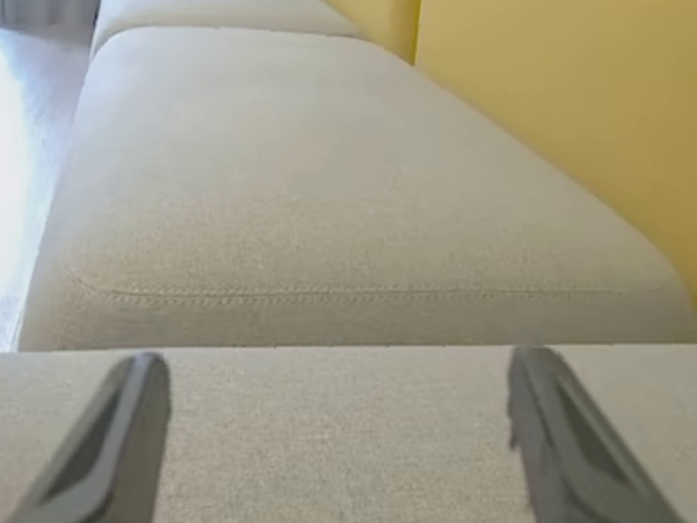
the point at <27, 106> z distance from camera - 236.3 centimetres.
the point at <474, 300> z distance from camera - 68.6 centimetres.
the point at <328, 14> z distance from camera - 194.6 centimetres.
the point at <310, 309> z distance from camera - 65.2 centimetres.
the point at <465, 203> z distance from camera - 78.5 centimetres.
